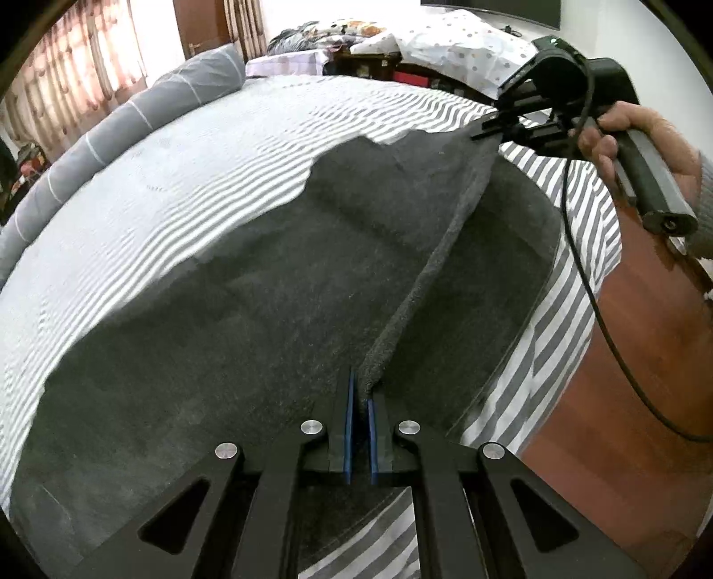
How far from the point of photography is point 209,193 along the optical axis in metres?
0.269

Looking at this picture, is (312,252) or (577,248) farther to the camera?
(577,248)

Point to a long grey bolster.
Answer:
[120, 120]

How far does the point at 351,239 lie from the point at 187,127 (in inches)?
26.01

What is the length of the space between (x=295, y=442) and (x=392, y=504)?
0.309 feet

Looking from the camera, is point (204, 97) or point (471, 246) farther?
point (204, 97)

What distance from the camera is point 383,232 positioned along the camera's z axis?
0.640 feet

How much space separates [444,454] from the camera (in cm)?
6.4

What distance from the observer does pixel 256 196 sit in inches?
9.97

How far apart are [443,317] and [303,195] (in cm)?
16.3

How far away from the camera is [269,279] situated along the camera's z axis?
177 mm

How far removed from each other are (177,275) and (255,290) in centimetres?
7.8

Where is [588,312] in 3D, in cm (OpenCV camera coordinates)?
(21.6, 1.1, 19.1)

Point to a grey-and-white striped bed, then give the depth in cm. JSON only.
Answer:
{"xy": [201, 165], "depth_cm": 32.4}

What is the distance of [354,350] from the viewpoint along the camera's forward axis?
15.2cm

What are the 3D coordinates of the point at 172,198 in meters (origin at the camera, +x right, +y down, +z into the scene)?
(-0.237, -0.130, 0.276)

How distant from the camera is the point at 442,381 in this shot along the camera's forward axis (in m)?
0.145

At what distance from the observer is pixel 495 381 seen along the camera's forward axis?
0.153 m

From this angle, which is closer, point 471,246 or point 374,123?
point 471,246
